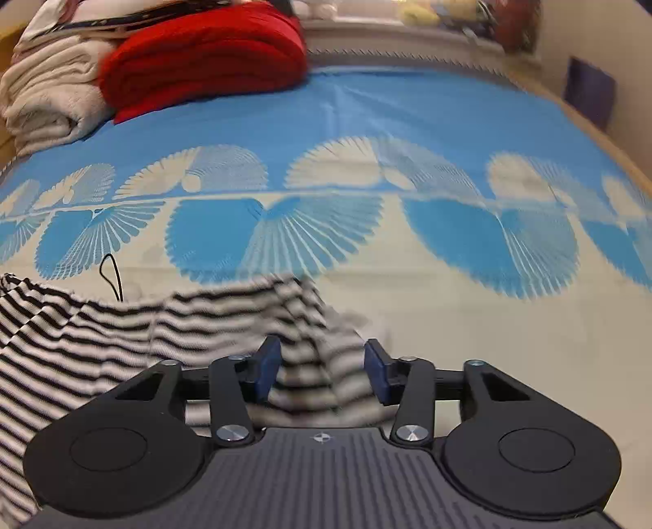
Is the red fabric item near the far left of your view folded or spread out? It is folded.
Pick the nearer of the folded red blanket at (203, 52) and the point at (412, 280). That's the point at (412, 280).
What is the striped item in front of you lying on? A bed with a blue and cream sheet
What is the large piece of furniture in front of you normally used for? It is normally used for sleeping or resting on.
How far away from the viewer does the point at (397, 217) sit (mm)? Maybe 342 millimetres.
